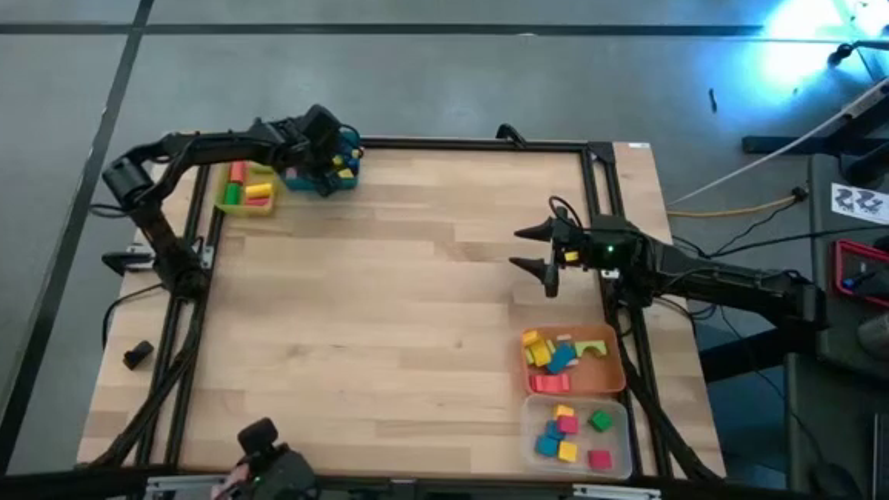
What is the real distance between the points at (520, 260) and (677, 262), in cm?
26.8
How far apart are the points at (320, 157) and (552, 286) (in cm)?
51.3
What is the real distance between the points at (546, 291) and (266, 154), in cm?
56.1
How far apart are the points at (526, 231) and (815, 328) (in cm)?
49.3
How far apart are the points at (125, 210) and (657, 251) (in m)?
0.865
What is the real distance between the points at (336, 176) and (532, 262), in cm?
43.5
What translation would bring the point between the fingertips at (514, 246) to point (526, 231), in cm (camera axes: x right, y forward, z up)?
2.5, 0.1, 3.1
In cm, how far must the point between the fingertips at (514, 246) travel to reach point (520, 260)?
4.2
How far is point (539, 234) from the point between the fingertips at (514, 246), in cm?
5.5
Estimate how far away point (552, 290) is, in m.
0.894
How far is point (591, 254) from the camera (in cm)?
90.1
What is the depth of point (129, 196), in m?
0.695
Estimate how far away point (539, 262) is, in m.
0.930
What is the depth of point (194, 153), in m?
0.735
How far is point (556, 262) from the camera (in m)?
0.935
